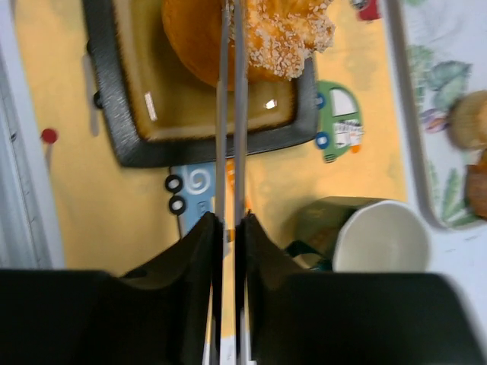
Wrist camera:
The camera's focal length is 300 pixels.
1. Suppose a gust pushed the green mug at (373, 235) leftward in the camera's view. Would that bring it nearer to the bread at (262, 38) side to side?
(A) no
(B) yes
(B) yes
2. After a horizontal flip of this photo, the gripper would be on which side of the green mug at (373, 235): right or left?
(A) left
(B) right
(B) right
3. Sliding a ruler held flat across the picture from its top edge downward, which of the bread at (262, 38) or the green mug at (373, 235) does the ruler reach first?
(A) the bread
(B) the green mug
(A) the bread
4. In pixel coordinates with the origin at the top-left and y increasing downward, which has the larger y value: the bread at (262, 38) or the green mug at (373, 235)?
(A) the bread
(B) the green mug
(B) the green mug
